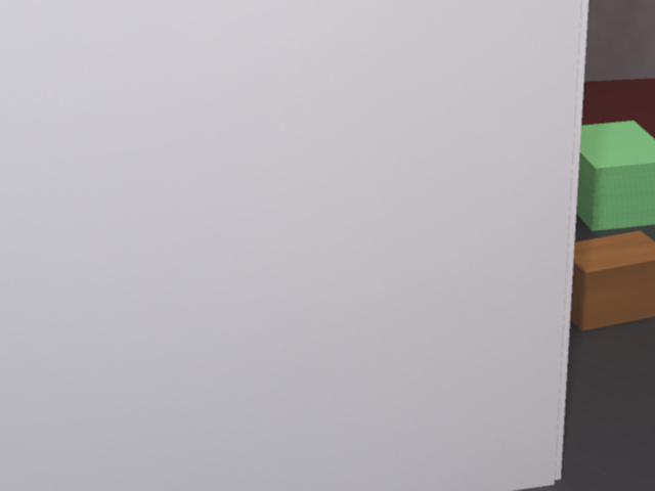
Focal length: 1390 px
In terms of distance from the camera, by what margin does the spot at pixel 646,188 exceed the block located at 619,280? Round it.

10 centimetres

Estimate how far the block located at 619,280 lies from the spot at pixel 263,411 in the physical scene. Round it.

21 centimetres

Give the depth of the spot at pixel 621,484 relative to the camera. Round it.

52 centimetres

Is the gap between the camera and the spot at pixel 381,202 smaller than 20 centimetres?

nope

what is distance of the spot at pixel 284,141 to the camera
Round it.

44 centimetres

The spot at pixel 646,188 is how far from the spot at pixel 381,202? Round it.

30 centimetres

